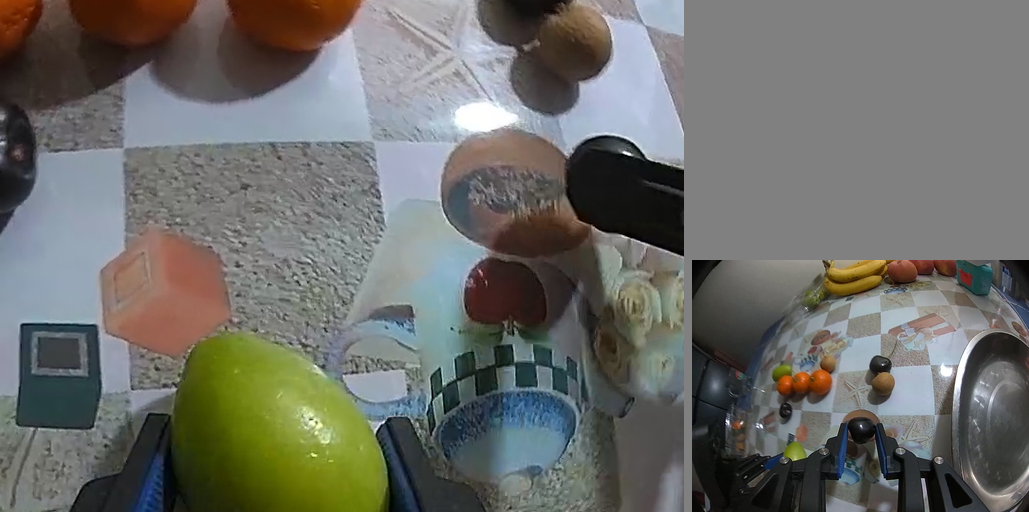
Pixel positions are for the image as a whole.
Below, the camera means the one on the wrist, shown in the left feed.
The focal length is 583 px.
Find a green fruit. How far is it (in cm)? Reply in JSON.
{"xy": [281, 461], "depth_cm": 9.2}
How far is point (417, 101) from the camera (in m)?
0.161
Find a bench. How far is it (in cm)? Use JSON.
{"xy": [450, 63], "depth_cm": 16.6}
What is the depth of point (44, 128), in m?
0.143
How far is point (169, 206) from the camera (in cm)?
14.3
